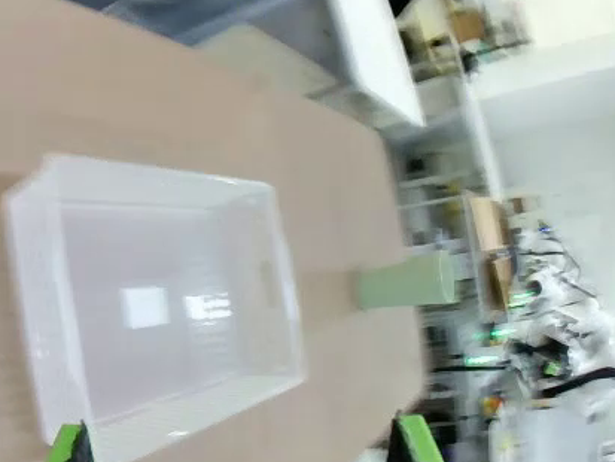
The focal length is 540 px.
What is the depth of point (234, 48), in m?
2.309
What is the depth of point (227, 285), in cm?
59.0
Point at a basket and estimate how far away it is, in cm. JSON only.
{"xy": [151, 307], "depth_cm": 49.4}
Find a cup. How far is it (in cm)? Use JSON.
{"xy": [407, 282], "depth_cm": 82.6}
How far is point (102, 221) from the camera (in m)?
0.465
